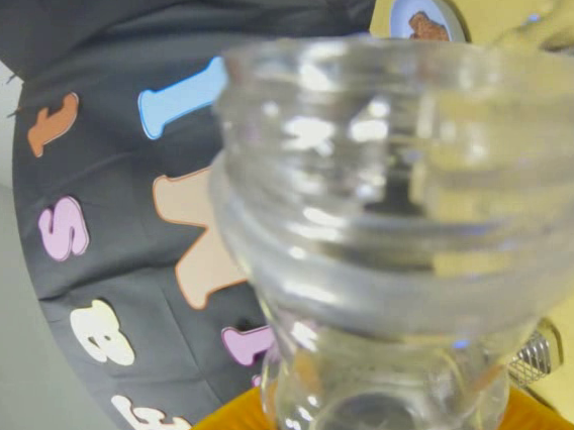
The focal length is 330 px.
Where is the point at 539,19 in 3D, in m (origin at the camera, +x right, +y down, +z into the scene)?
(0.188, -0.202, 0.170)

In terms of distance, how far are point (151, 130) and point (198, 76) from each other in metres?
0.205

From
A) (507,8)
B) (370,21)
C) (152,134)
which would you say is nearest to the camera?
(507,8)

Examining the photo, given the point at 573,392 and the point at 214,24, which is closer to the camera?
the point at 573,392

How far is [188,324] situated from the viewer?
2.513 feet

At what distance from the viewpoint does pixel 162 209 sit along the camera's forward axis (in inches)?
31.53

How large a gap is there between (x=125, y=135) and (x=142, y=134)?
0.066 m

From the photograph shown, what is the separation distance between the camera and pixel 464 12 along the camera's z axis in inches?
10.47

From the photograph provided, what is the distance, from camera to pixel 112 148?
85.2cm

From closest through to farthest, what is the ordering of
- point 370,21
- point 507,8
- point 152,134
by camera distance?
1. point 507,8
2. point 370,21
3. point 152,134

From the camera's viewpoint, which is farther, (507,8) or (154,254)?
(154,254)

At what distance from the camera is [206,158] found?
79.9 centimetres

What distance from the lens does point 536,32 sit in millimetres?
181

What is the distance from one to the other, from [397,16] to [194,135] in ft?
1.909

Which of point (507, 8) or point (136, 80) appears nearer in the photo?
point (507, 8)

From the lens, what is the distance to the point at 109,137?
2.812 feet

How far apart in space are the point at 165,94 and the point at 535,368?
1.034m

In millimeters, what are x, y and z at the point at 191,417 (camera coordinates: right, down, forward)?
(-327, 634, 757)

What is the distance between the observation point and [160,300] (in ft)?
2.558

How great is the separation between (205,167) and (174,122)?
18.4 centimetres

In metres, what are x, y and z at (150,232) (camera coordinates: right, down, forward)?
(-0.356, 0.043, 0.800)

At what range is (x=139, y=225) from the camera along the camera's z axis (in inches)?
31.79

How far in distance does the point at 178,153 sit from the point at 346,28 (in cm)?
54.9
